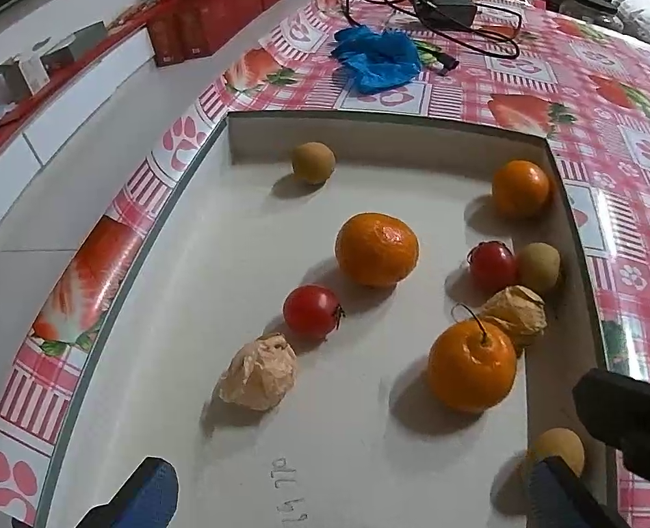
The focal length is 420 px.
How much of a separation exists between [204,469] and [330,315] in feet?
0.271

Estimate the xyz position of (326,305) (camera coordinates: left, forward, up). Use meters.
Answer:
(-0.001, 0.175, -0.017)

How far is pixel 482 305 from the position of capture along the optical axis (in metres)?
0.189

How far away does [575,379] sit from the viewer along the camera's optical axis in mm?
148

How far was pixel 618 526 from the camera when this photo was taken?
5.7 cm

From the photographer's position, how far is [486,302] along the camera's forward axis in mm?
177

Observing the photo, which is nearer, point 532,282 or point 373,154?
point 532,282

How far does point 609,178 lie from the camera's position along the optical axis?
0.832 feet

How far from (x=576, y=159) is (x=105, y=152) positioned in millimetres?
1519

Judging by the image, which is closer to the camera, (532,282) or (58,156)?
(532,282)

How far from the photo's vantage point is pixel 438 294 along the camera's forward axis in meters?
0.196

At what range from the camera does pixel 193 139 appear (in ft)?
0.926

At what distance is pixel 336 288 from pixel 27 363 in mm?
158

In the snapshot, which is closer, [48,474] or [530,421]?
[48,474]

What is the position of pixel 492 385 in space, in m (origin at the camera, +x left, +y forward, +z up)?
(-0.060, 0.138, -0.042)

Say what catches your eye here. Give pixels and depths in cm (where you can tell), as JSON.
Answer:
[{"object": "small yellow fruit", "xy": [556, 451]}, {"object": "shallow white tray", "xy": [239, 490], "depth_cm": 14.3}, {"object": "blue bag", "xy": [378, 55], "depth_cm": 36.9}]

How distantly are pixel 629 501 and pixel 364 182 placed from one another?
0.729ft

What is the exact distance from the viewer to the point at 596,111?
0.320 metres
